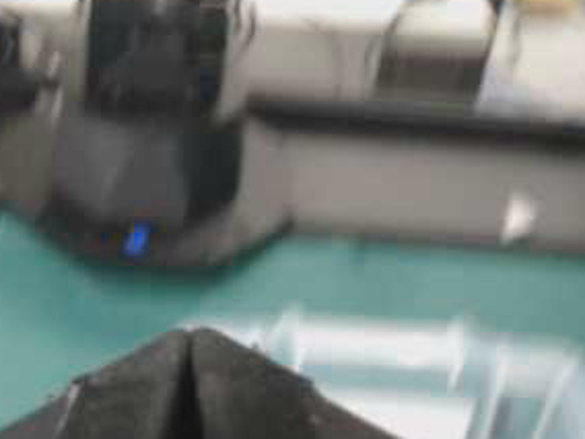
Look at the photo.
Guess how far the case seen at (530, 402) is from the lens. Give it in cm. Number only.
61.8
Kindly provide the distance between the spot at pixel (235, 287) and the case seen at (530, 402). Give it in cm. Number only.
28.6
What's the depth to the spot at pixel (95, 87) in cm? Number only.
82.0
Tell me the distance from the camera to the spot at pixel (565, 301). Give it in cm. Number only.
90.1
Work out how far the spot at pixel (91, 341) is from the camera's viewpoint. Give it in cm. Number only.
80.0
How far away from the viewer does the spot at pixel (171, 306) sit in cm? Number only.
83.9
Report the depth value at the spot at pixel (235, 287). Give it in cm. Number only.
86.2
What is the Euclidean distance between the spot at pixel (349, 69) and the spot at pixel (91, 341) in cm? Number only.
46.1
